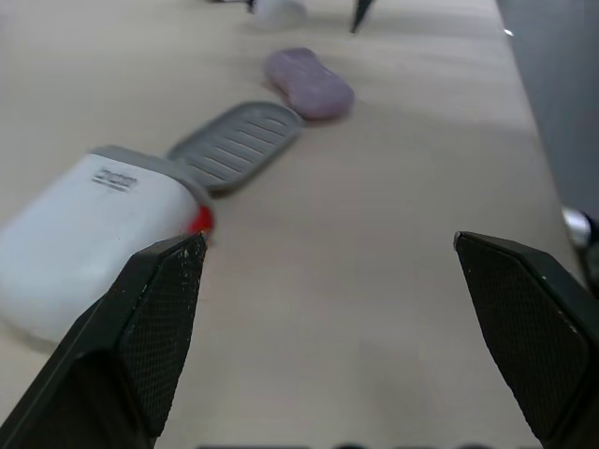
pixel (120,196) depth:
0.159 m
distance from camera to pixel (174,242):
0.086 m
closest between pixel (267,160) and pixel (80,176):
Pixel (80,176)
